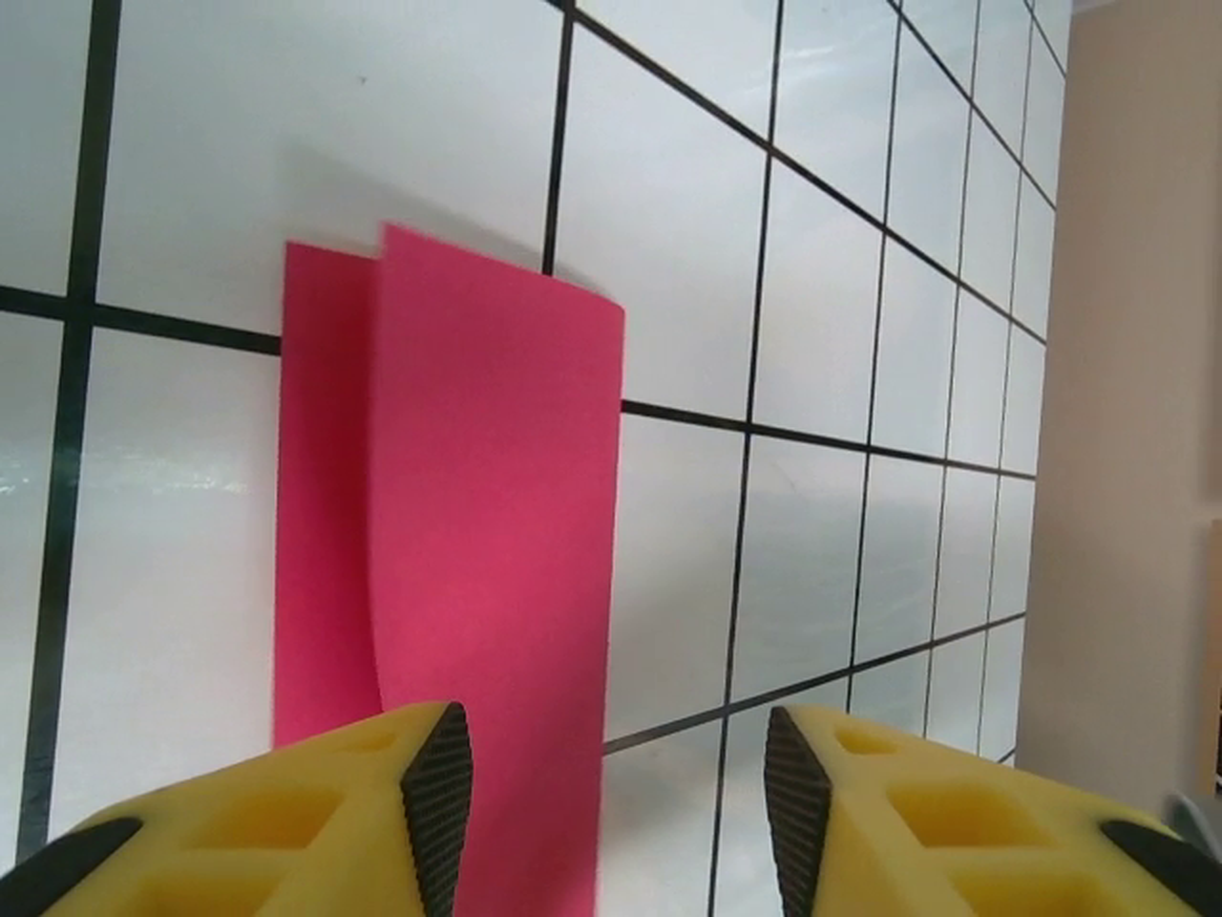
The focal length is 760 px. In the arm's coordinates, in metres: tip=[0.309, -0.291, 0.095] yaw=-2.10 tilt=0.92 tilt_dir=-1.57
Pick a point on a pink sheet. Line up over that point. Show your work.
Pink sheet: pixel (489, 444)
Spot straight below the gripper: (294, 620)
Gap right in the image ≈ 0.048 m
Gap up in the image ≈ 0.034 m
Image right, in the arm's axes = (cos(yaw), sin(yaw)) = (cos(-2.10), sin(-2.10)) = (-0.505, -0.863)
Image up, in the arm's axes = (-sin(yaw), cos(yaw)) = (0.863, -0.505)
Move = gap right × image right + gap up × image up = 0.048 × (-0.505, -0.863) + 0.034 × (0.863, -0.505) = (0.005, -0.059) m
New position = tip + move = (0.309, -0.291) + (0.005, -0.059) = (0.314, -0.350) m
Distance to move = √(0.005² + (-0.059)²) = 0.059 m
Lined up already (within 0.02 m)? 0.059 ≥ 0.02, so no
